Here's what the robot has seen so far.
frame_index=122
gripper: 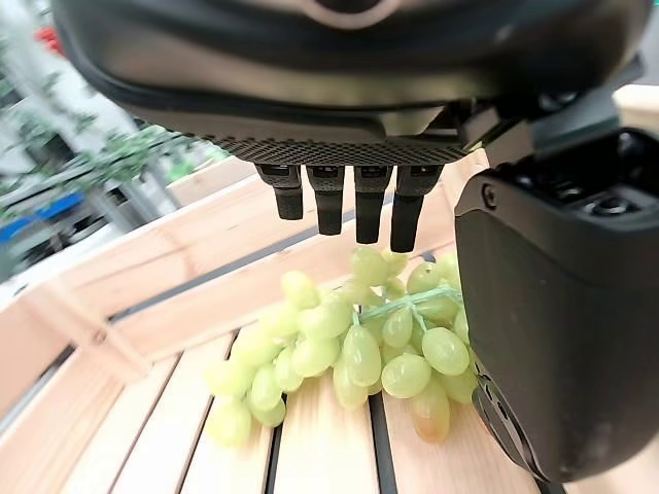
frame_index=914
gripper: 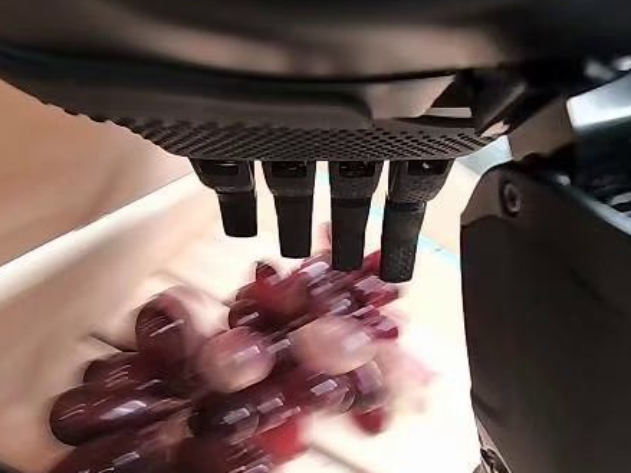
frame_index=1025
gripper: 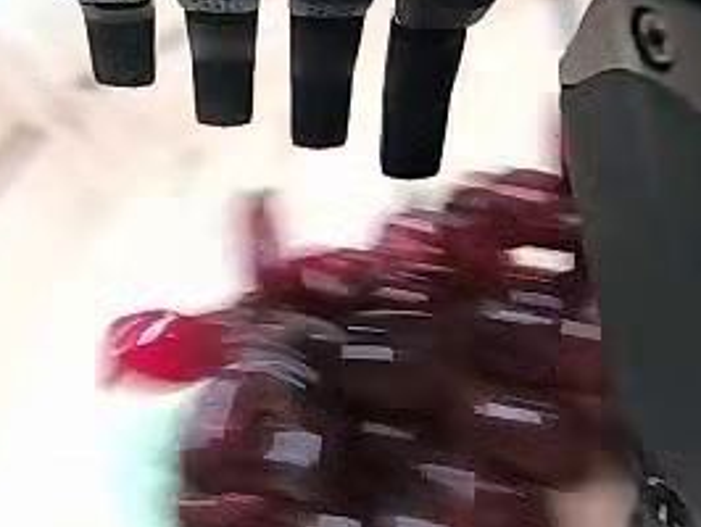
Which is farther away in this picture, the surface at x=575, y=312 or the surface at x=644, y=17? The surface at x=575, y=312.
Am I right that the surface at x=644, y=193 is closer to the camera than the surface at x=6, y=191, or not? Yes.
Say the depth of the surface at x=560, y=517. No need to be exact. 18 centimeters.
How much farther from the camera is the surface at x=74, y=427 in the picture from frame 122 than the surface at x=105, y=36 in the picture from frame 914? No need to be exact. 21 centimeters.
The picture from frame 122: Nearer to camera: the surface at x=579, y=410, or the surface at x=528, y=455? The surface at x=579, y=410.
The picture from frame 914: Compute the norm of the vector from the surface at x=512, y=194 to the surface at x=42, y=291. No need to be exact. 17 centimeters.
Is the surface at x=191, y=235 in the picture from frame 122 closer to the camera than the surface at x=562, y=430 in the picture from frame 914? No.
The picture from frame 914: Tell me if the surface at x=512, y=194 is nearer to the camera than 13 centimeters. Yes.
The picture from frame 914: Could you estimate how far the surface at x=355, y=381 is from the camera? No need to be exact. 17 centimeters.
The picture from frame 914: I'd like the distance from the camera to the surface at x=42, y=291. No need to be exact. 17 centimeters.
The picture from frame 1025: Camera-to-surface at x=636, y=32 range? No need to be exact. 7 centimeters.
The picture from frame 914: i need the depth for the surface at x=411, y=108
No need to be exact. 6 centimeters.
